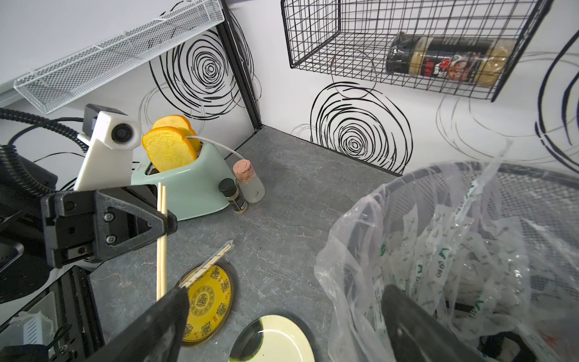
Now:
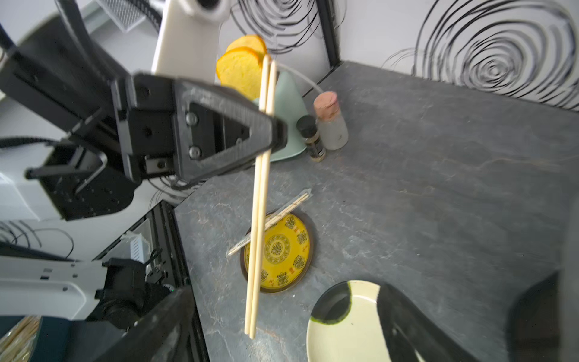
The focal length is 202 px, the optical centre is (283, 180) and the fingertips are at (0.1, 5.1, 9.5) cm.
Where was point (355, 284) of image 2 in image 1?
[265, 319]
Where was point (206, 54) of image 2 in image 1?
[122, 169]
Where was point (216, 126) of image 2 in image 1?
[130, 219]
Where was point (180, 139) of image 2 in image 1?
[99, 231]
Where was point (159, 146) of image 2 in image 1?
[81, 238]
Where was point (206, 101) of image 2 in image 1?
[119, 207]
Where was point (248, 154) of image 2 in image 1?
[150, 239]
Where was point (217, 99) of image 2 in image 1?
[128, 205]
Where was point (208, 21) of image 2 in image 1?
[124, 149]
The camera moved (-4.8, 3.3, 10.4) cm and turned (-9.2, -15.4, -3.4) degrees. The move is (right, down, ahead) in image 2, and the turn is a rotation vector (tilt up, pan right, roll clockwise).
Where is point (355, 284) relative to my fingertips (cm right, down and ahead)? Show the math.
Match in image 1: (265, 319)
Lens distortion: small
Corrected for the turn = (265, 319) rotated by (9.2, 15.4, 3.4) degrees = (312, 277)
Disparity in x = 312 − 355 = -43 px
Pixels from centre = 312 − 283 = 29 px
Depth = (focal length × move right − pixels from centre × move ahead) ÷ disparity = (202 × (-4.8) − 29 × 10.4) ÷ (-43) = (-969.6 − 301.6) ÷ (-43) = -1271.2 ÷ (-43) = 29.6 cm
Right of the camera ≈ 10.5 cm
Down from the camera ≈ 14.2 cm
From the fingertips = (right, down, depth) − fingertips = (10.5, 14.2, 29.6) − (0.1, 5.1, 9.5) = (10.4, 9.1, 20.1) cm
Is that point where the fingertips would close? no
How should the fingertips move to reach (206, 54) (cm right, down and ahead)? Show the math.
Match in image 1: (122, 169)
Lens distortion: small, but non-square pixels can throw off triangulation
Depth by eye ≈ 15.8 cm
Right of the camera ≈ -6.0 cm
Down from the camera ≈ -9.1 cm
From the fingertips = (right, down, depth) − fingertips = (-6.0, -9.1, 15.8) − (0.1, 5.1, 9.5) = (-6.1, -14.2, 6.3) cm
Is that point where the fingertips would close? no
